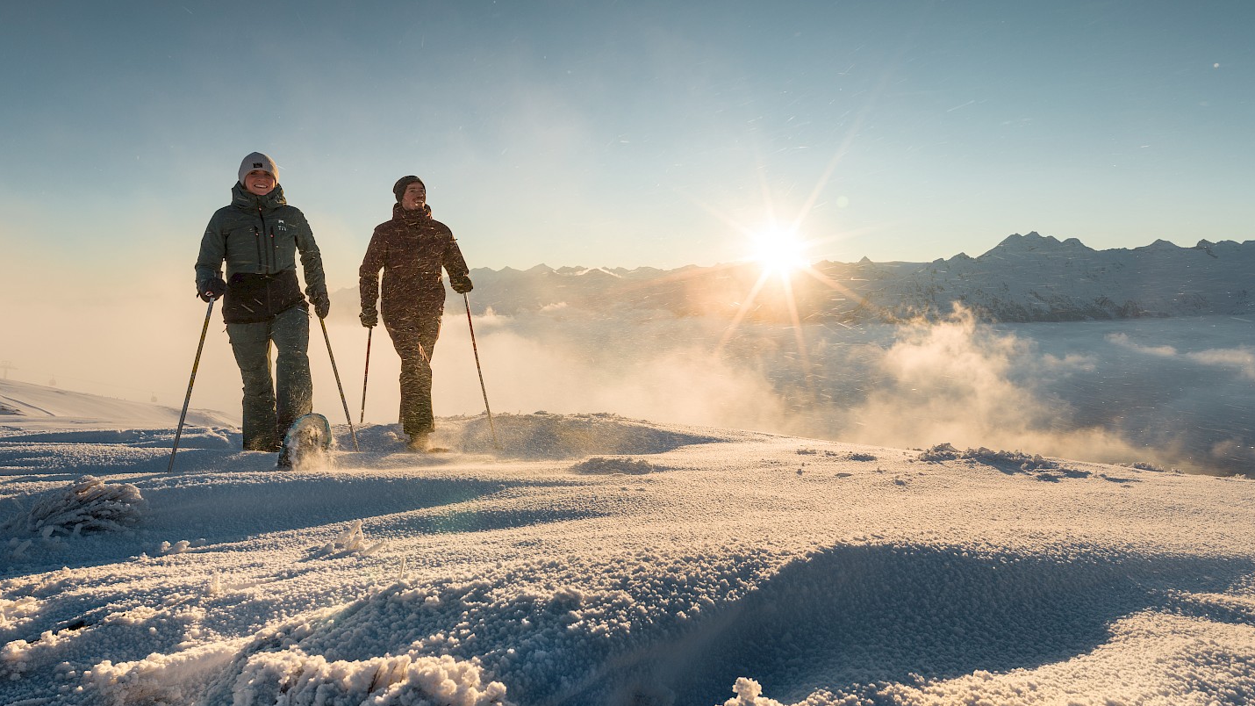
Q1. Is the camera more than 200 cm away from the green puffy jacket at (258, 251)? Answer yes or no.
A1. yes

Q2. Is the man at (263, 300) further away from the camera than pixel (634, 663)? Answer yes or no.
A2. yes

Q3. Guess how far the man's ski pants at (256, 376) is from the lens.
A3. about 459 cm

